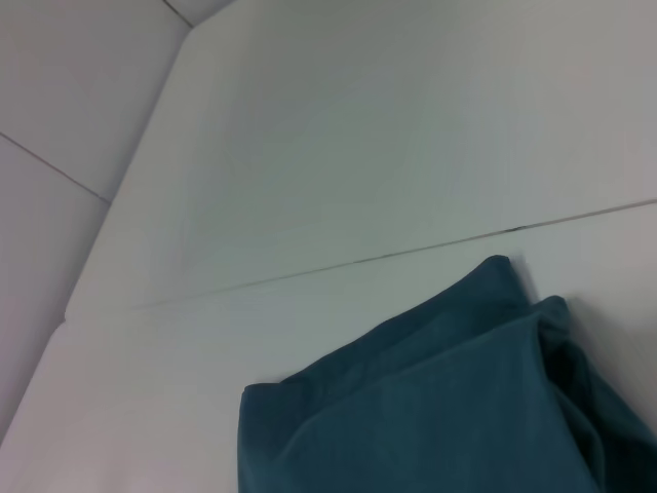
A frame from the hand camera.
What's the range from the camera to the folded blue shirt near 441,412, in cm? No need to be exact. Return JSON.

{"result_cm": 40}

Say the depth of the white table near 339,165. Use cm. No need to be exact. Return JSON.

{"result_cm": 62}

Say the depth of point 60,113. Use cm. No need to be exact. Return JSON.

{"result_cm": 94}

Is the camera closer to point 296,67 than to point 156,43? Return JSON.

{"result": true}

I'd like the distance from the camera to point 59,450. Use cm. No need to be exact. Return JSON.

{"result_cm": 70}

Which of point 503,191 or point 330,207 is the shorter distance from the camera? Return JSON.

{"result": "point 503,191"}

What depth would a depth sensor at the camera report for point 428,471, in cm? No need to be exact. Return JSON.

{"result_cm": 38}

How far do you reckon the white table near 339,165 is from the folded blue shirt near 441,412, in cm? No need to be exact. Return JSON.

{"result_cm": 30}

